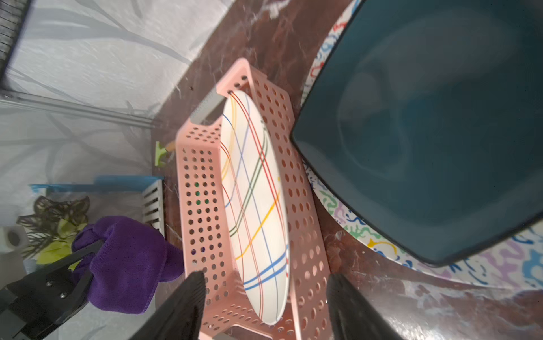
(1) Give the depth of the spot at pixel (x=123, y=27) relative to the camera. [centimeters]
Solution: 43.0 cm
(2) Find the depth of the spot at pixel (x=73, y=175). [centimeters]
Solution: 63.3 cm
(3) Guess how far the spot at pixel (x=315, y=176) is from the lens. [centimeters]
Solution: 22.1 cm
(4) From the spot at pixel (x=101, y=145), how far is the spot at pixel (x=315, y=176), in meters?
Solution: 0.815 m
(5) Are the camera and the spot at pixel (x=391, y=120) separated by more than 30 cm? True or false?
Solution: false
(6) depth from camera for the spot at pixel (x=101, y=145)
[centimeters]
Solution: 69.6 cm
